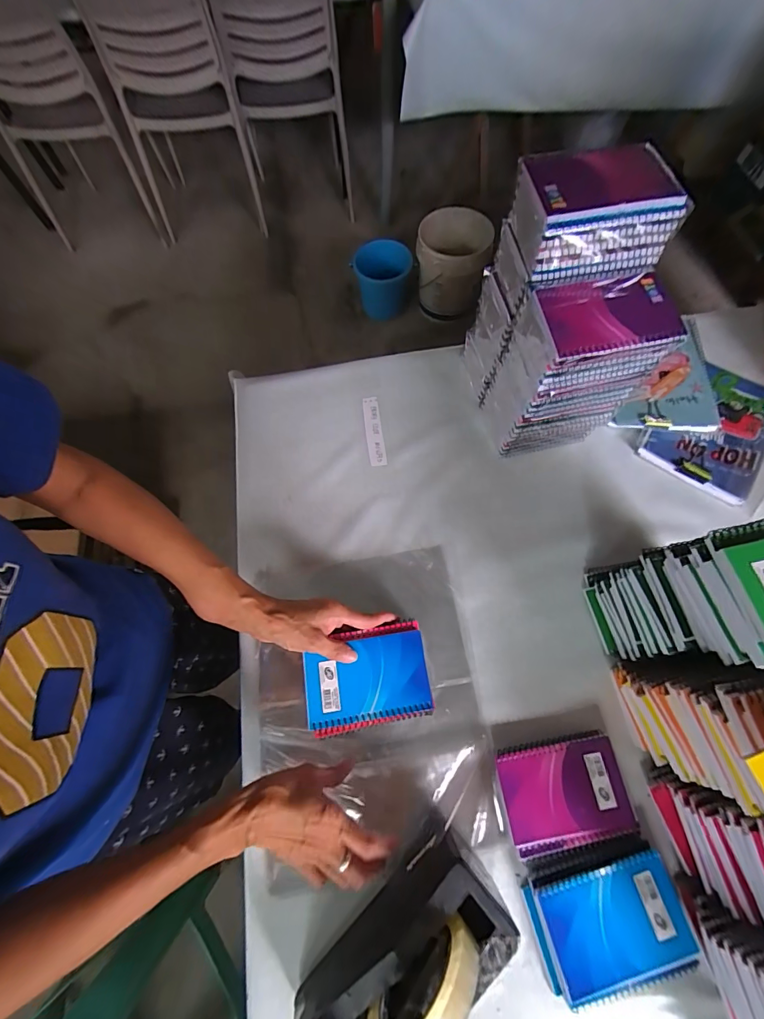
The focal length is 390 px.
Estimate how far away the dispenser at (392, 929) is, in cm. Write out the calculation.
Edges: (443, 823), (293, 1018)
True span ≈ 21.0 cm
Span in pixels = √((443 − 293)² + (1018 − 823)²) = 246 px
Depth = focal length × true span ÷ span in pixels = 390 × 21.0 ÷ 246 = 33.3 cm
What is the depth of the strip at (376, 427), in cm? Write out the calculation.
Edges: (368, 397), (379, 467)
True span ≈ 10.8 cm
Span in pixels = √((379 − 368)² + (467 − 397)²) = 71 px
Depth = focal length × true span ÷ span in pixels = 390 × 10.8 ÷ 71 = 59.3 cm
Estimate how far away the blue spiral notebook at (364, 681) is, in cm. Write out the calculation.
Edges: (304, 689), (427, 667)
True span ≈ 13.5 cm
Span in pixels = √((427 − 304)² + (689 − 667)²) = 125 px
Depth = focal length × true span ÷ span in pixels = 390 × 13.5 ÷ 125 = 42.1 cm
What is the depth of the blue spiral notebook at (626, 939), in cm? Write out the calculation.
Edges: (548, 952), (681, 904)
True span ≈ 13.7 cm
Span in pixels = √((681 − 548)² + (952 − 904)²) = 141 px
Depth = focal length × true span ÷ span in pixels = 390 × 13.7 ÷ 141 = 37.9 cm
